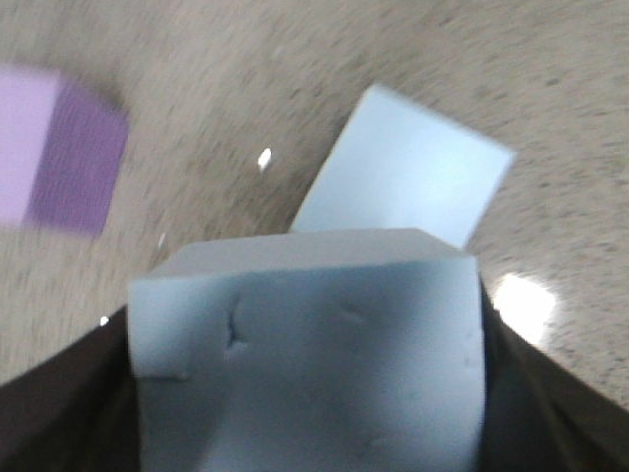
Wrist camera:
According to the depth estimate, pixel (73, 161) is 24.1 cm from the camera.
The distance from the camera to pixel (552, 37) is 25.5 cm.
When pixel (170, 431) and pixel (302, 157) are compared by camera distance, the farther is pixel (302, 157).
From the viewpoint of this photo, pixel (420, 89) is 26.1 cm away.
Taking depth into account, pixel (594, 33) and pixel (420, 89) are 8.2 cm apart.
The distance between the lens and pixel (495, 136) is 25.4 cm.
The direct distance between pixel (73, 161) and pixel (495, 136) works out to 18.6 cm.
